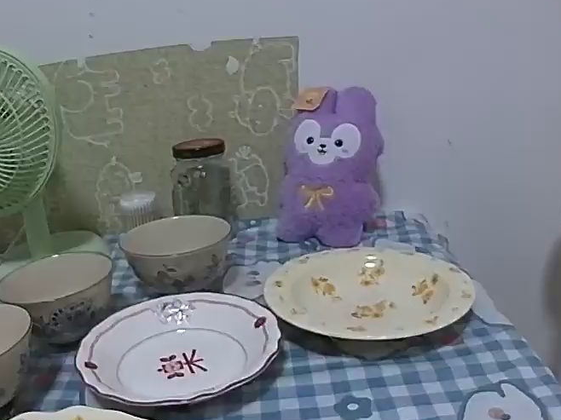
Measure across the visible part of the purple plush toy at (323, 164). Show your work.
True span ≈ 11.7 cm
Edges: (286, 161), (373, 169)
Span in the image = sqrt((373 - 286)^2 + (169 - 161)^2) = 87 px
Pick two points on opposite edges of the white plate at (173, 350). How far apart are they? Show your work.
True span ≈ 17.0 cm
Edges: (81, 373), (277, 324)
Span in the image = sqrt((277 - 81)^2 + (373 - 324)^2) = 202 px
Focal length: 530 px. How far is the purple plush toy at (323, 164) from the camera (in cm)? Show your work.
Distance = focal length * true span / span in the image = 530 * 11.7 / 87 = 71.3 cm
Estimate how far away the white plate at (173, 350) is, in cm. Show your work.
Distance = focal length * true span / span in the image = 530 * 17.0 / 202 = 44.6 cm
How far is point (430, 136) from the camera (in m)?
0.766
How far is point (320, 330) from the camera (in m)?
0.434
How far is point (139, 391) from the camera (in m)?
0.411
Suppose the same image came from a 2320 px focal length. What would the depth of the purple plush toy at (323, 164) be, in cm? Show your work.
Distance = focal length * true span / span in the image = 2320 * 11.7 / 87 = 312.0 cm
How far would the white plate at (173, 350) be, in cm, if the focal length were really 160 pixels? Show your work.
Distance = focal length * true span / span in the image = 160 * 17.0 / 202 = 13.5 cm
